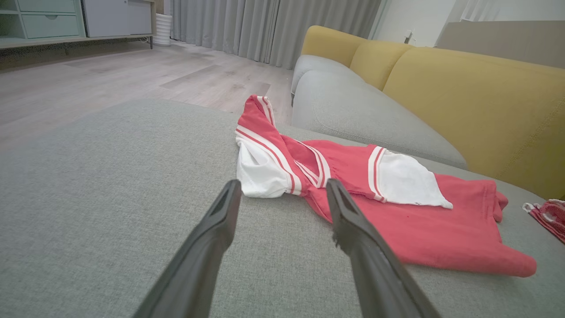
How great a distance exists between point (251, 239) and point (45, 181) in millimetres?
224

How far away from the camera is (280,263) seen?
19.4 centimetres

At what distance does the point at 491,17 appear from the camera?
56.21 inches

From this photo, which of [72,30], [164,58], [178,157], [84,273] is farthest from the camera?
[164,58]

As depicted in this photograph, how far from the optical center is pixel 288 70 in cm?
342.5

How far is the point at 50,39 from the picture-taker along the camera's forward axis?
1.382 meters

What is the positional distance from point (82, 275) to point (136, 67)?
7.204 feet

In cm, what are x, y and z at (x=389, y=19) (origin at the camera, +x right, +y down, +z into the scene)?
(131.6, -182.3, 257.3)

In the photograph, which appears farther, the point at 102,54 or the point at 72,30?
the point at 102,54

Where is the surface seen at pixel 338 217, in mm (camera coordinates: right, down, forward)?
(22, 20, 85)

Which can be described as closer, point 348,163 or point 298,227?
point 298,227

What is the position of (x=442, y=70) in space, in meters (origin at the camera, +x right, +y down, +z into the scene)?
(0.771, -0.471, 1.014)

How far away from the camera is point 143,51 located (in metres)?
2.330

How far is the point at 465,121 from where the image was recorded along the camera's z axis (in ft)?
2.650

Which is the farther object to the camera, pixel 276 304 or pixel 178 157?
pixel 178 157

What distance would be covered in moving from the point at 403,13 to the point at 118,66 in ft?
9.269

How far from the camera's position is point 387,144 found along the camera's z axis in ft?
2.148

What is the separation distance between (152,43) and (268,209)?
3.217 meters

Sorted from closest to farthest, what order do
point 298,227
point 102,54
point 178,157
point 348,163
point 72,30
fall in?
point 298,227
point 178,157
point 348,163
point 72,30
point 102,54

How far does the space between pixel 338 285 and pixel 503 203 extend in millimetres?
339

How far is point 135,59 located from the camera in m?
1.995

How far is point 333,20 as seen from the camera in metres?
3.199

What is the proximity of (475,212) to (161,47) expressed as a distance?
3.501m
